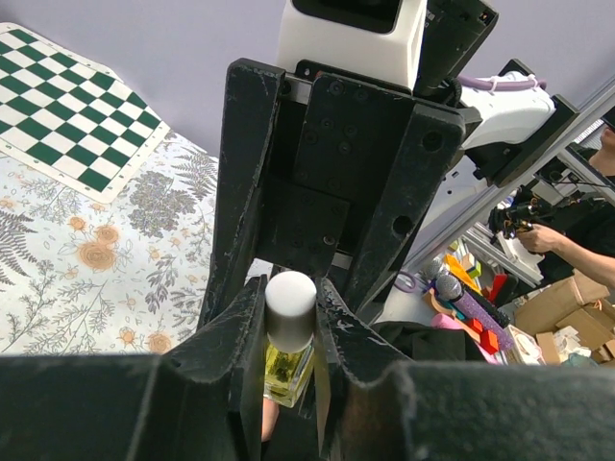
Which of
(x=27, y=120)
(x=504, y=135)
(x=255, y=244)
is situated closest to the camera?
(x=255, y=244)

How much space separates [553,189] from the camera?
97.4 cm

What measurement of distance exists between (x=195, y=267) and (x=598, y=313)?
3114 millimetres

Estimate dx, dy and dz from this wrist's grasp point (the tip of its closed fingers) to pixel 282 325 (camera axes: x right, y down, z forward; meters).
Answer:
(-0.001, 0.007, -0.028)

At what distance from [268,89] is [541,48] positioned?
2.353ft

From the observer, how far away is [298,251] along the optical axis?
8.18 inches

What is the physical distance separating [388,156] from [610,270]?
1485 mm

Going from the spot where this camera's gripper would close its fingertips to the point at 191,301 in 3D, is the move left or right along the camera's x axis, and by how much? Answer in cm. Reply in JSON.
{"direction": "left", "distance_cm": 15.1}

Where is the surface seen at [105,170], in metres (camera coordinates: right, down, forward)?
(-0.311, -0.092, 0.625)

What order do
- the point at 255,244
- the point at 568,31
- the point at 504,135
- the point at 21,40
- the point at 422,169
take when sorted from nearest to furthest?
the point at 422,169, the point at 255,244, the point at 504,135, the point at 568,31, the point at 21,40

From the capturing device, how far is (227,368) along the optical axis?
0.069 m

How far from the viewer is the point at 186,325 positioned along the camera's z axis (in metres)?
0.525

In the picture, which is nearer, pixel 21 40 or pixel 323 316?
pixel 323 316

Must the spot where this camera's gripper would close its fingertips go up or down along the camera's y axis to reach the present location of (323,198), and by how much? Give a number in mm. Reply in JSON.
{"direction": "up", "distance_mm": 35}

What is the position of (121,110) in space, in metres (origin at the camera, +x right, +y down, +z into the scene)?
(-0.344, -0.221, 0.752)

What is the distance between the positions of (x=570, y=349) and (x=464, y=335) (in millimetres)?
2485

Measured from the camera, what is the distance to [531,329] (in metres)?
3.057

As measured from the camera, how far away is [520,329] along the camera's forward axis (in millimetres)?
3164

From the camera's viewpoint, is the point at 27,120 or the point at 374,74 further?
the point at 27,120

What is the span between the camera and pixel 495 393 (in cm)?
3.2

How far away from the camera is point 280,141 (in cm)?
18.5

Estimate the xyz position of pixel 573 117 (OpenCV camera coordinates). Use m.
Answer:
(0.279, -0.119, 0.439)

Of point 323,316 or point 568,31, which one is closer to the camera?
point 323,316

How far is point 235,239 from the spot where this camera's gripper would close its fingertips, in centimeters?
3.0

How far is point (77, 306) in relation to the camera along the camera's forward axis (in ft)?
1.493

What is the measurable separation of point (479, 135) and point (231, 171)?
0.290 m

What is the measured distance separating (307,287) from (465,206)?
0.825 meters
